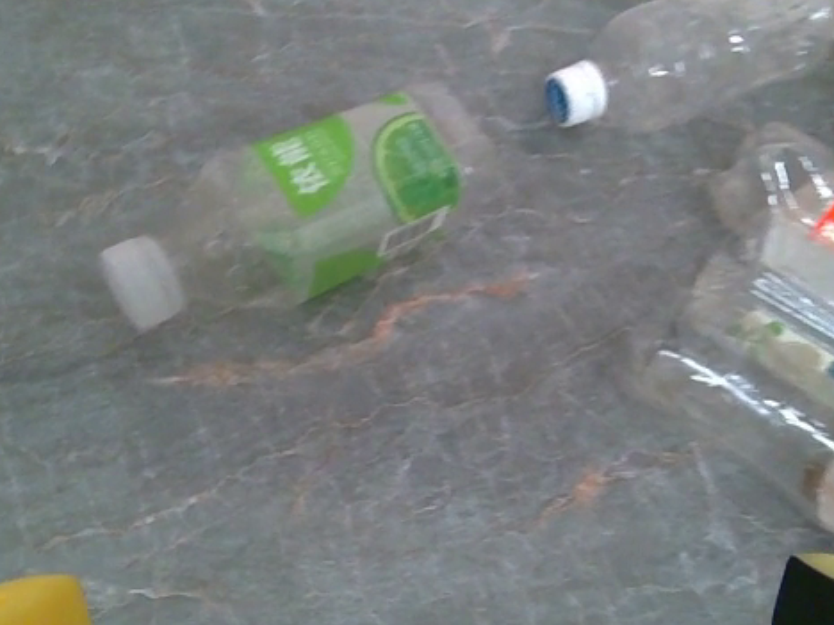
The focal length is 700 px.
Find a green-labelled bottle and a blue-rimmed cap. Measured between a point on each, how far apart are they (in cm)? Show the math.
Green-labelled bottle: pixel (307, 209), depth ≈ 25.9 cm
Blue-rimmed cap: pixel (580, 93), depth ≈ 36.5 cm
Offset in the image plane ≈ 14.8 cm
Depth offset = 36.5 - 25.9 = 10.6 cm
Total distance = √(offset in the image plane² + depth offset²) = √(14.8² + 10.6²) = 18.2 cm
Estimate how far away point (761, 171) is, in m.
0.346
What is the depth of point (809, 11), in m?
0.378
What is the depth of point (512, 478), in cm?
29.7
